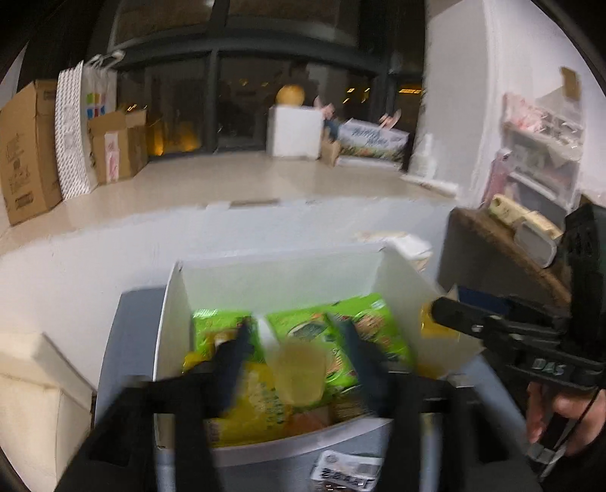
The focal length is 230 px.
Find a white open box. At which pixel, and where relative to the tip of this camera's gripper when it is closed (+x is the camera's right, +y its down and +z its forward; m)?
[170, 302], offset (-0.124, 0.005, 0.070)

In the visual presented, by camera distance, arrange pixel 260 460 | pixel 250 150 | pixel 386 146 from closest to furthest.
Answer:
pixel 260 460, pixel 386 146, pixel 250 150

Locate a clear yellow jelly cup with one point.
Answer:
[299,372]

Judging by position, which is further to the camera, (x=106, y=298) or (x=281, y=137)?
(x=281, y=137)

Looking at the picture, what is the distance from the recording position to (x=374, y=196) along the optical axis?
47.0 centimetres

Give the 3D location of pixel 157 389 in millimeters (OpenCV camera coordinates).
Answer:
(-55, 50, 69)

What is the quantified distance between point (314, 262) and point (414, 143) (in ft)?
2.431

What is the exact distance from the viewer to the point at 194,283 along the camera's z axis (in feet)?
0.869

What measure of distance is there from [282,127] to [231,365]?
0.729 m

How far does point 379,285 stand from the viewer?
34.1 cm

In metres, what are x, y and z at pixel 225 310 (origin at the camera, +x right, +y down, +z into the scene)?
(-0.099, 0.066, 0.299)

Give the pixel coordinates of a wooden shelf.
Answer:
[503, 246]

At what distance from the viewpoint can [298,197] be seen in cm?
41.4

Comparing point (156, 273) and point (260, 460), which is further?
point (156, 273)

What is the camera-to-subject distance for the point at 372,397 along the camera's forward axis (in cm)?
7.4

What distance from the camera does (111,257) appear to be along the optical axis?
323 mm

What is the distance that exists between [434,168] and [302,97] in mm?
516

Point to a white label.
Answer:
[344, 473]

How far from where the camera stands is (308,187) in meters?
0.469

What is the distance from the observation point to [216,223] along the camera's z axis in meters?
0.374

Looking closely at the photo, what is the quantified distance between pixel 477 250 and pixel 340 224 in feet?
2.434
